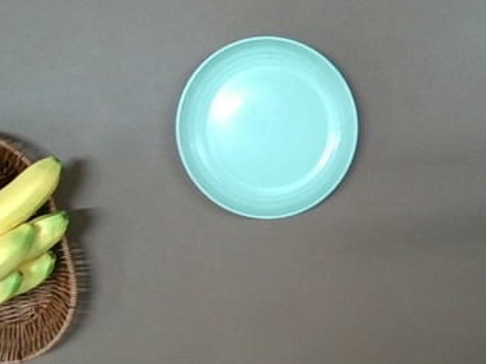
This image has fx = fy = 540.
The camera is 616 mm above the table.
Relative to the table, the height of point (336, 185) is 25 mm.
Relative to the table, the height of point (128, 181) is 0 mm.
